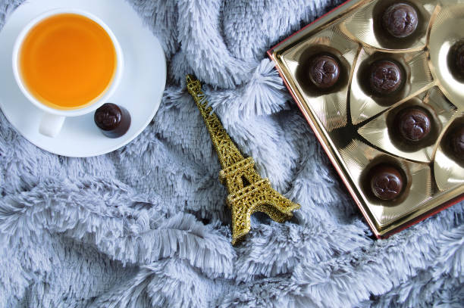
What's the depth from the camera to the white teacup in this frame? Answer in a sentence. The camera is separated from the white teacup by 50.2 centimeters.
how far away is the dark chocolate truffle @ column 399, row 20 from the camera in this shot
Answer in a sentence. The camera is separated from the dark chocolate truffle @ column 399, row 20 by 51.9 centimeters.
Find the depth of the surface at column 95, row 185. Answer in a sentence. The depth at the surface at column 95, row 185 is 55.5 centimeters.
